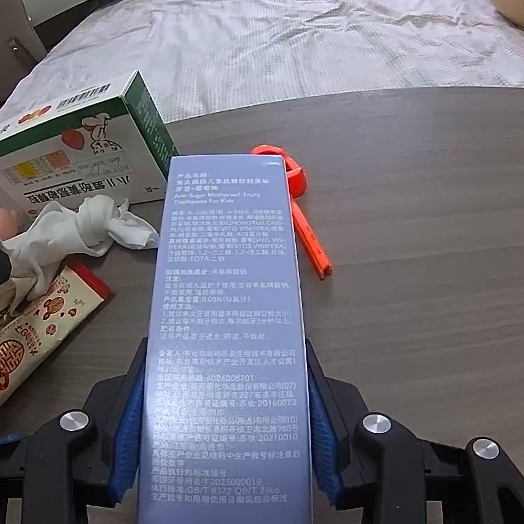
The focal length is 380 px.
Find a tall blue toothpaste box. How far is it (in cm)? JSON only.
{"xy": [224, 483], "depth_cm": 8.0}
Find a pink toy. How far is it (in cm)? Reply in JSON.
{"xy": [0, 219], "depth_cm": 24.3}
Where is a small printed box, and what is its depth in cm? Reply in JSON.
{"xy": [98, 139], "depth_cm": 19.4}
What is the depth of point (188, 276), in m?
0.112
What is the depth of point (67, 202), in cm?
24.2
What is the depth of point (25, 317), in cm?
19.9
